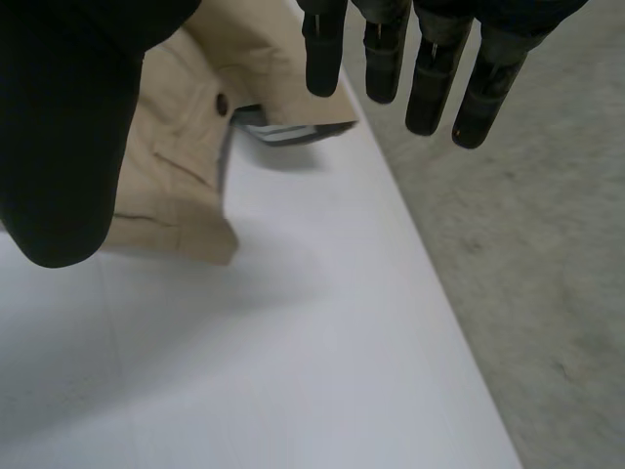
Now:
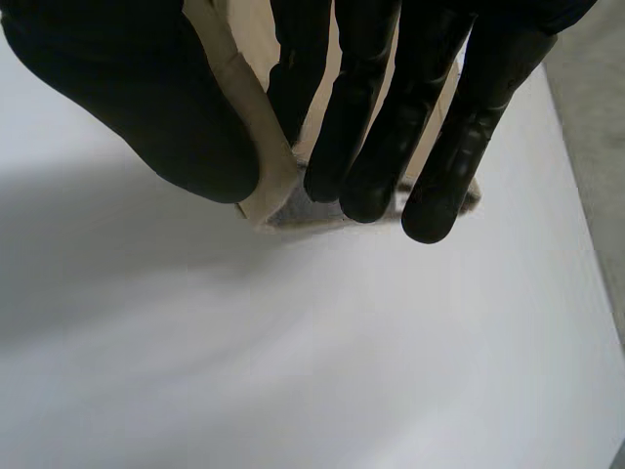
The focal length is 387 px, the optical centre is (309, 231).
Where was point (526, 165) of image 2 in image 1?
[391, 271]
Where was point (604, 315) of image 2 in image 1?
[500, 436]
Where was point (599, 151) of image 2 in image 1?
[458, 258]
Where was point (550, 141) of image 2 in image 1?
[412, 249]
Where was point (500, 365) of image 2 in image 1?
out of view
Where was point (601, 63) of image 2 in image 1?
[442, 178]
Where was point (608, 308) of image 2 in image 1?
[502, 427]
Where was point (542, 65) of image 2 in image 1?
[394, 181]
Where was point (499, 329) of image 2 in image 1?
out of view
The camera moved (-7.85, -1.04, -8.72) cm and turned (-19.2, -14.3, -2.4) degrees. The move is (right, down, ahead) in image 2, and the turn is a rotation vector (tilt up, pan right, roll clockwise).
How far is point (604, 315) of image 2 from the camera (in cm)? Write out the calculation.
Match in image 1: (500, 436)
Lens distortion: small
Without the rotation = (500, 436) rotated by (19.2, 14.3, 2.4) degrees = (598, 319)
Parallax in x = 598 - 604 = -6 px, too small to triangulate
Estimated depth ~ 62.1 cm
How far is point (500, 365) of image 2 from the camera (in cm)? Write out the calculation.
Match in image 1: out of view, so can't triangulate
Estimated depth ~ 40.5 cm
